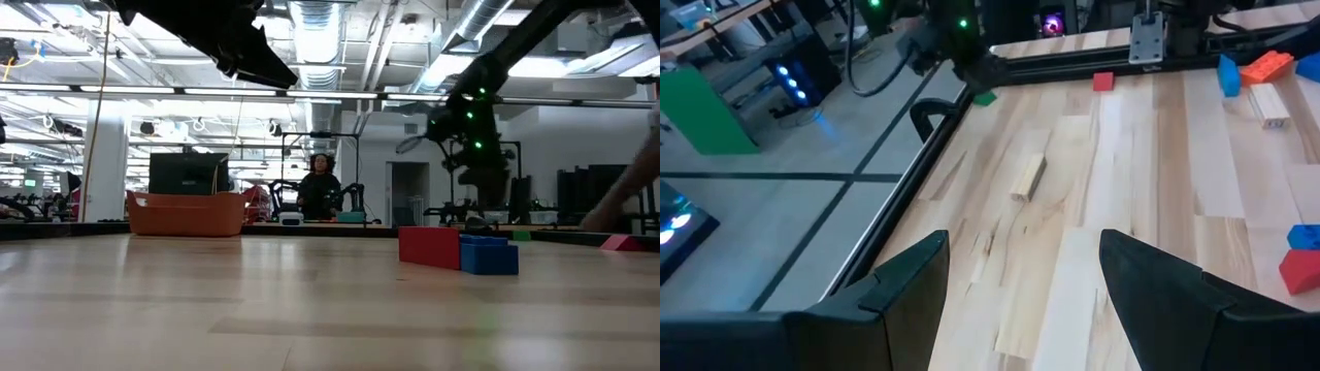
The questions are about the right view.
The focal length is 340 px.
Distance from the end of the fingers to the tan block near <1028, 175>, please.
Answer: approximately 336mm
